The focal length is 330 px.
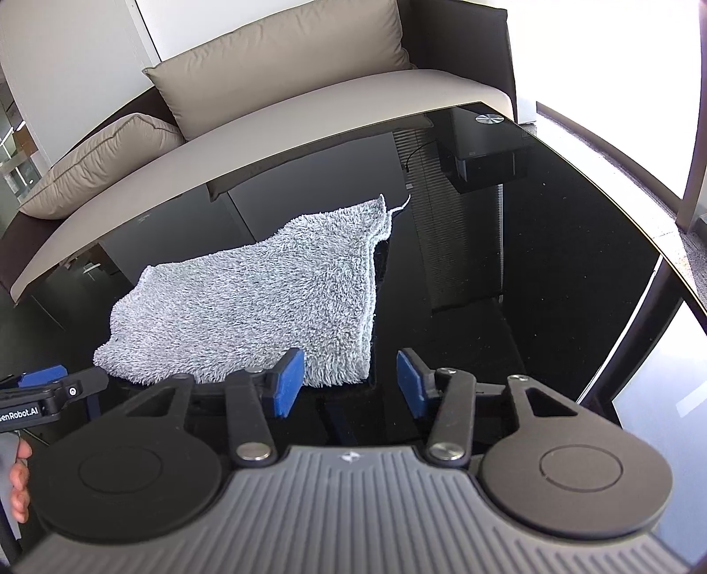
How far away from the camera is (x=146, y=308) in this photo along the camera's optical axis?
0.257 metres

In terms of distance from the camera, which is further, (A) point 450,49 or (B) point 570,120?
(B) point 570,120

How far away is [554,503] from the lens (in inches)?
1.45

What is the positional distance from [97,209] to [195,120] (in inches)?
19.50

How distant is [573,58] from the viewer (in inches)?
34.24

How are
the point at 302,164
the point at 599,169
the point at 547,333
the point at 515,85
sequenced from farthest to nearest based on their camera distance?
the point at 599,169 → the point at 515,85 → the point at 302,164 → the point at 547,333

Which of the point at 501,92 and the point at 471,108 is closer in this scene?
the point at 471,108

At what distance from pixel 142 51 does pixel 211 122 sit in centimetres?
65.1

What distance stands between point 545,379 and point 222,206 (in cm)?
39.7

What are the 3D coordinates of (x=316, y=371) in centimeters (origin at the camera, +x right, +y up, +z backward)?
(-2.0, -5.1, -17.8)

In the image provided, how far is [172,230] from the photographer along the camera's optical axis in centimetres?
40.3

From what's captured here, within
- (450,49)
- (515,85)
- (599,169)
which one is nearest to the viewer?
(515,85)

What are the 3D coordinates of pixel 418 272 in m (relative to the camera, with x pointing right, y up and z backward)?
(0.045, 0.005, -0.217)

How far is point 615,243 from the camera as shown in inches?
7.06

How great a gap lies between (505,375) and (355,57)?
111.5 cm

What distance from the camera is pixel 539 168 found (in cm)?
26.3

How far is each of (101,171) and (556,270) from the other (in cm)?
146.6

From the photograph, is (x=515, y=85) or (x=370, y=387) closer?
(x=370, y=387)

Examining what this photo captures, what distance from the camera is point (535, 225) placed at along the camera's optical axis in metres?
0.215

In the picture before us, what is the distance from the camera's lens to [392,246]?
0.244 metres

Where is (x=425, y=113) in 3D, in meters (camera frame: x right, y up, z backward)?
(0.110, 0.244, -0.433)

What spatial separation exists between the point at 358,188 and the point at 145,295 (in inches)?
9.45

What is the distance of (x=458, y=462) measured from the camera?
0.173ft
